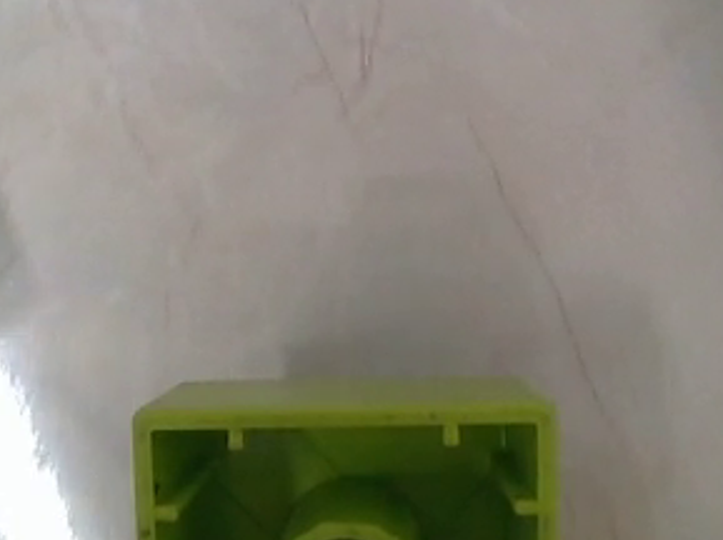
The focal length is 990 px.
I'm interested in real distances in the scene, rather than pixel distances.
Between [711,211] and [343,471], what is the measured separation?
0.05 metres

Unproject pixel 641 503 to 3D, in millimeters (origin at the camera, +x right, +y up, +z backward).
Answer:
(30, -25, -107)

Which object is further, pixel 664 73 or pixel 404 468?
pixel 664 73

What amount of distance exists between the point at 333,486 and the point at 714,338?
0.05 metres

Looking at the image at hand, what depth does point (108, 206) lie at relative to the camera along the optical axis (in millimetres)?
109

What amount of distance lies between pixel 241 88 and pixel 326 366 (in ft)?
0.10

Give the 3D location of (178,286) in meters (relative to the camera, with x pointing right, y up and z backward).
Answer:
(-0.020, -0.002, -0.108)

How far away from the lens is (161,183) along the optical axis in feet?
0.36

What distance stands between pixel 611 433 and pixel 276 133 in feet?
0.16

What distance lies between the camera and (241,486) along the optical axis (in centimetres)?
8.3

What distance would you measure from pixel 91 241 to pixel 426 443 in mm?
48

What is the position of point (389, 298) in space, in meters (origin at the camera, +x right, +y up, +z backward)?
(0.003, -0.003, -0.108)

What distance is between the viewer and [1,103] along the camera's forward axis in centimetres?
10.9

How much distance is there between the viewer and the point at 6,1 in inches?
4.29

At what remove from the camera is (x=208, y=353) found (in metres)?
0.11

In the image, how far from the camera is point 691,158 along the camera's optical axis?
0.349 feet

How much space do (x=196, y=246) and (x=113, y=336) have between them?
1.4 cm

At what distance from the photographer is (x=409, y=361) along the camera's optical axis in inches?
4.23

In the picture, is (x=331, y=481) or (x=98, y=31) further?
(x=98, y=31)

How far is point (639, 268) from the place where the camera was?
0.11 m
